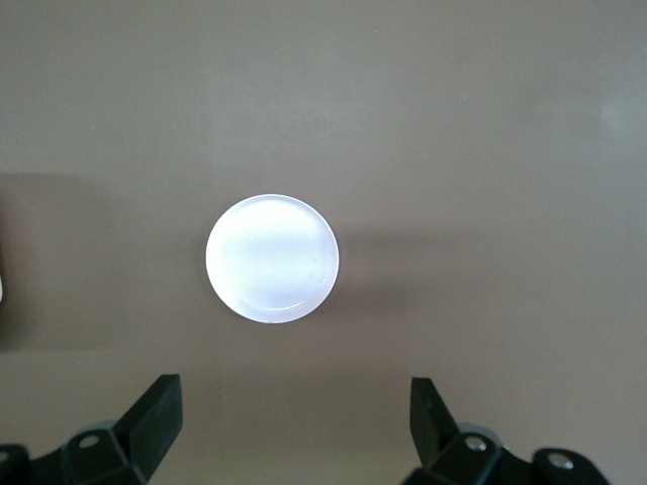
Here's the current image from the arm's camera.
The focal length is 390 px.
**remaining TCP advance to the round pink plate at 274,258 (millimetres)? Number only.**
401

